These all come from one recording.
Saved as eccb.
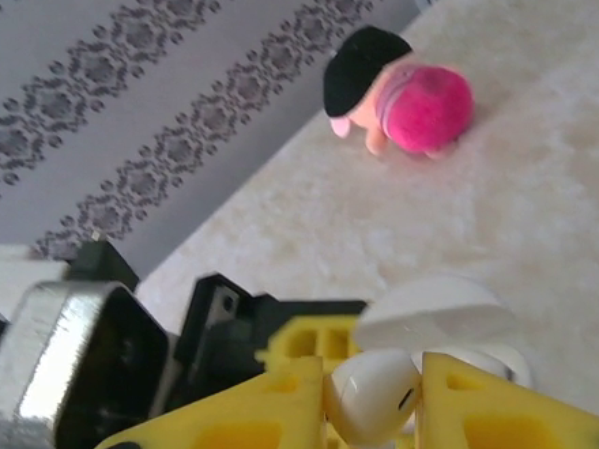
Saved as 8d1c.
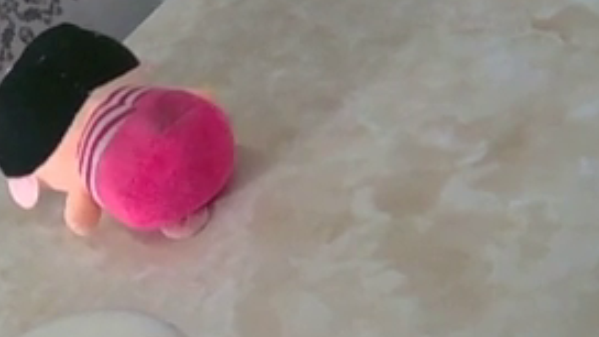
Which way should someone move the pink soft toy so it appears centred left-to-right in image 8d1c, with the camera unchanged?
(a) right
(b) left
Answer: (a) right
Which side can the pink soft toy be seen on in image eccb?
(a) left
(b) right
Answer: (b) right
